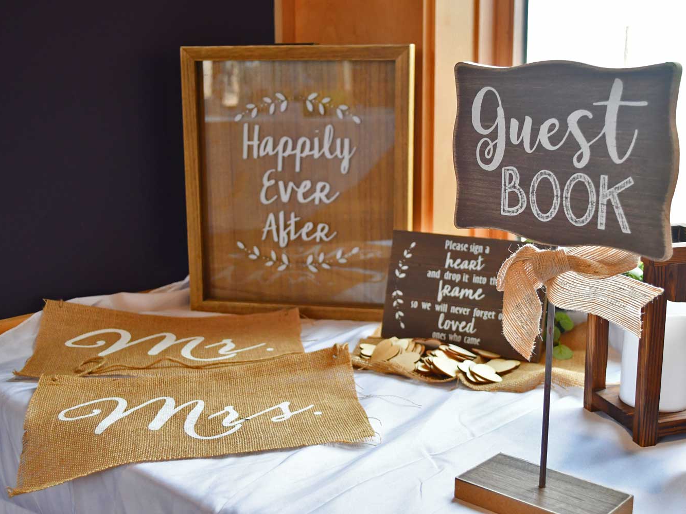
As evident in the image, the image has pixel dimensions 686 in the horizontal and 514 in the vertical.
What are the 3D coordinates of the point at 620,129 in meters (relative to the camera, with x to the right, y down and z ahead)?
(0.24, -0.11, 0.61)

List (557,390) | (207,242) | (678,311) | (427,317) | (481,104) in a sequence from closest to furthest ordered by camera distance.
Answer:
(481,104) < (678,311) < (557,390) < (427,317) < (207,242)

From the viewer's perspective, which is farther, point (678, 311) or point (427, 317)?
point (427, 317)

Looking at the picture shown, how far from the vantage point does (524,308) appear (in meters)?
0.70

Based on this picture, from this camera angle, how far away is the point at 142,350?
45.8 inches

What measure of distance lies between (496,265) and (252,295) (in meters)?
0.51

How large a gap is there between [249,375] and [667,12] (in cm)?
95

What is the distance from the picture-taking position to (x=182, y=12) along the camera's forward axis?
1502 millimetres

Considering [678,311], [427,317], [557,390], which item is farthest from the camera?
[427,317]

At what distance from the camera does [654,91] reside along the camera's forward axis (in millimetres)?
585

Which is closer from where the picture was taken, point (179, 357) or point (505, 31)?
point (179, 357)

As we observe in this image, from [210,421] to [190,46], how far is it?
0.91 meters

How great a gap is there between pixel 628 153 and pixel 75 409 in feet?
2.45

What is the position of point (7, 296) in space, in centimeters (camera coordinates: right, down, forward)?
(-63, 7, 131)

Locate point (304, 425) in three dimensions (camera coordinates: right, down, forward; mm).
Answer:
(-48, 213, 883)

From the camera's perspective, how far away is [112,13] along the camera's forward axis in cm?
139

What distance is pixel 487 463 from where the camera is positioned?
74cm

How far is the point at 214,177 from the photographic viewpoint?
1400 mm

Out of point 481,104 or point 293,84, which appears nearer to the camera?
point 481,104

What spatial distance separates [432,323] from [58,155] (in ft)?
2.55

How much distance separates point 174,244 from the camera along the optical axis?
158cm

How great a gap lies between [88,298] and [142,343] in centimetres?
24

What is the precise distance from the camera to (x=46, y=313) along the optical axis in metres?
1.26
